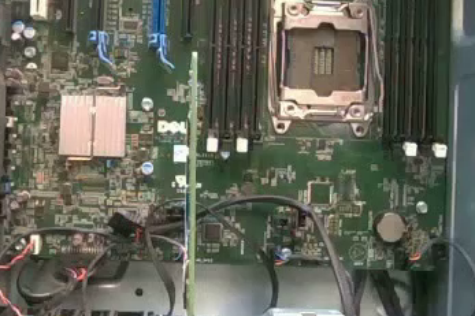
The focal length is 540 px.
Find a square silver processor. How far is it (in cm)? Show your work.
Position in the image: (92, 121)
Edge pixels: (59, 125), (125, 125)
Size in pixels = 125 − 59 = 66 px
Physical size ≈ 4.5 cm
Distance = focal length × physical size ÷ size in pixels = 540 × 4.5 ÷ 66 = 36.8 cm
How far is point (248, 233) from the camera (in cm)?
36.9
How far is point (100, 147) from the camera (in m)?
0.367
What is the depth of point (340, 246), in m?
0.371
